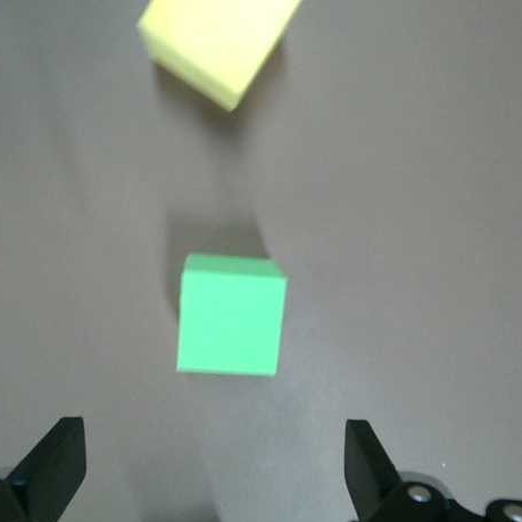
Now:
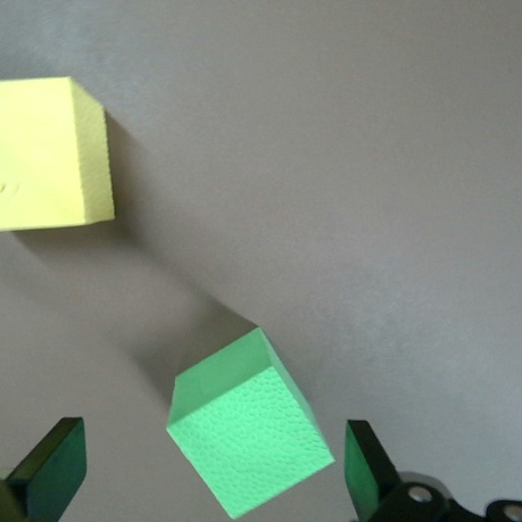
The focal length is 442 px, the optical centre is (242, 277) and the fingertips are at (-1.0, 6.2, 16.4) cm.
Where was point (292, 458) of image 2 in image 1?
[250, 353]
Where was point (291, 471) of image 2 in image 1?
[242, 362]
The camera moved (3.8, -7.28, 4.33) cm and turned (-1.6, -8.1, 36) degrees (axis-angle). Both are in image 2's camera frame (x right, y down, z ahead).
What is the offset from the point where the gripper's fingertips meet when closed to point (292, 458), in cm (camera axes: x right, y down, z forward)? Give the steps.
Match in image 1: (250, 353)
Lens distortion: small
With the camera's turn undone = (250, 353) rotated by (1.6, 8.1, -36) degrees = (349, 304)
Disparity in y = 304 - 458 = -154 px
Pixels from centre = 304 - 277 = 27 px
Depth = (focal length * move down - pixels from centre * move ahead) / disparity = (442 * (-7.28) - 27 * 4.33) / (-154) = (-3217.76 - 116.91) / (-154) = -3334.67 / (-154) = 21.7 cm
Right of the camera = (x - centre x) * depth / focal length = (292 - 242) * 21.7 / 442 = 2.5 cm
Down from the camera = (y - centre y) * depth / focal length = (458 - 277) * 21.7 / 442 = 8.9 cm
From the fingertips = (right, down, depth) - fingertips = (2.5, 8.9, 21.7) - (-1.0, 6.2, 16.4) = (3.5, 2.7, 5.3) cm
If I closed now, would that point be between the fingertips? no
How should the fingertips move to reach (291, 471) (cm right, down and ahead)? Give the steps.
Match in image 1: (242, 362)
Lens distortion: small
With the camera's turn undone = (242, 362) rotated by (1.6, 8.1, -36) degrees = (348, 316)
Disparity in y = 316 - 471 = -155 px
Pixels from centre = 316 - 277 = 39 px
Depth = (focal length * move down - pixels from centre * move ahead) / disparity = (442 * (-7.28) - 39 * 4.33) / (-155) = (-3217.76 - 168.87) / (-155) = -3386.63 / (-155) = 21.8 cm
Right of the camera = (x - centre x) * depth / focal length = (291 - 242) * 21.8 / 442 = 2.4 cm
Down from the camera = (y - centre y) * depth / focal length = (471 - 277) * 21.8 / 442 = 9.6 cm
From the fingertips = (right, down, depth) - fingertips = (2.4, 9.6, 21.8) - (-1.0, 6.2, 16.4) = (3.4, 3.4, 5.4) cm
If I closed now, would that point be between the fingertips? no
